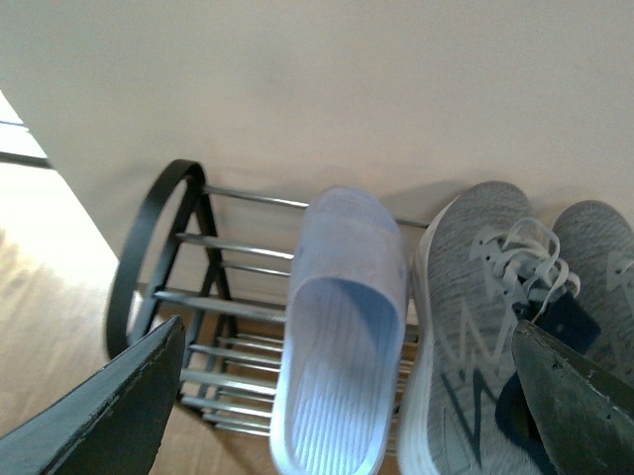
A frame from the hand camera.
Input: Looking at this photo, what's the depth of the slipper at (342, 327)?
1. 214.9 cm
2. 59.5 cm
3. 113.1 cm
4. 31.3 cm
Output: 4
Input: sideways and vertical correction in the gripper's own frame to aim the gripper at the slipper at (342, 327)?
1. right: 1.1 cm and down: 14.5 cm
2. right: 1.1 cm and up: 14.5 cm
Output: 1
